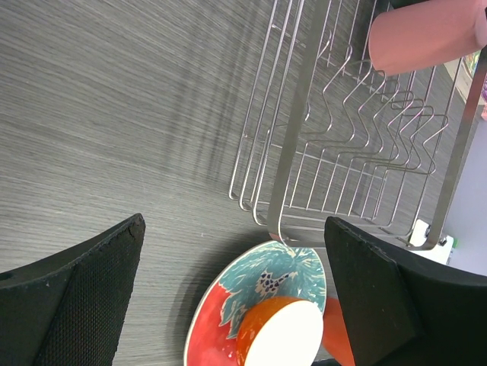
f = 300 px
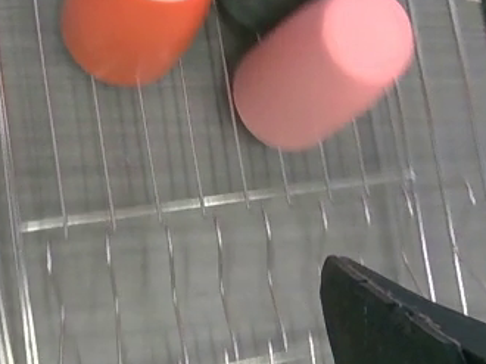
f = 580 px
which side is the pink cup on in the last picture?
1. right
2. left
1
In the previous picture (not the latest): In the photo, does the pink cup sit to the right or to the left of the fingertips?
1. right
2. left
1
